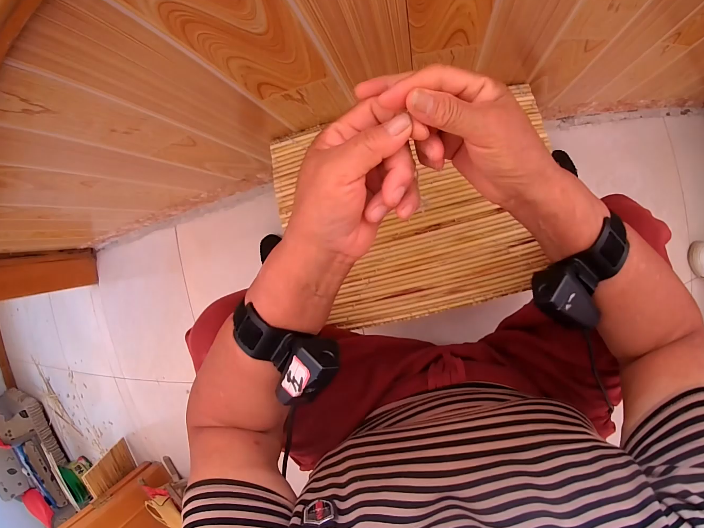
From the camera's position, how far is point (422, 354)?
0.441 metres

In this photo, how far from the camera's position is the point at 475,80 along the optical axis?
173 millimetres

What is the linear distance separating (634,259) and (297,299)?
0.263 metres

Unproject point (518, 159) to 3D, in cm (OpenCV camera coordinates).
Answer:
(10.1, -6.2, 17.4)

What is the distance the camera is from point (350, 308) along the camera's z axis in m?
0.507

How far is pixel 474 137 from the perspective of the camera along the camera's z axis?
17.4cm

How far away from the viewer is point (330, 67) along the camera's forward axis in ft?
1.044

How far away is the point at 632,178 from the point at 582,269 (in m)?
0.724

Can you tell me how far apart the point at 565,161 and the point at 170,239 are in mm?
1096

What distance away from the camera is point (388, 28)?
25.8 cm

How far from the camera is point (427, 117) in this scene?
6.92 inches

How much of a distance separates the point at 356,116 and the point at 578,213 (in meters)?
0.166

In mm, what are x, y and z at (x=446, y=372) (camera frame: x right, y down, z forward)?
(120, 142, 396)

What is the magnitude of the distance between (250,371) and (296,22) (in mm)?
304

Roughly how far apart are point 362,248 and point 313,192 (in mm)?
60

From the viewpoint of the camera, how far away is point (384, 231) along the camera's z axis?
47.9 centimetres

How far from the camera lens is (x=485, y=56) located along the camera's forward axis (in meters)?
0.334

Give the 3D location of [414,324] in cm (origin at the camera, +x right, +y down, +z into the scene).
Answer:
(14.1, 14.0, 73.4)
